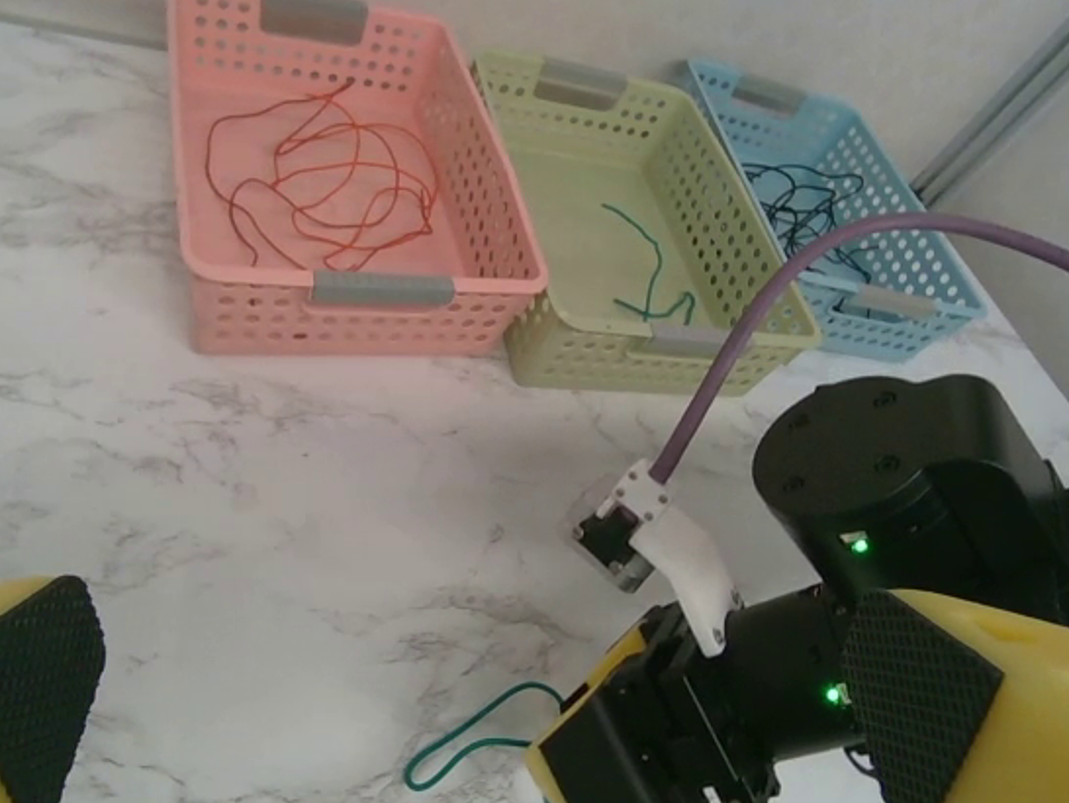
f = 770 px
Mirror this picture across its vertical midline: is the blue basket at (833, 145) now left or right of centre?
left
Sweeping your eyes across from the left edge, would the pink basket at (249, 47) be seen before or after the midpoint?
before
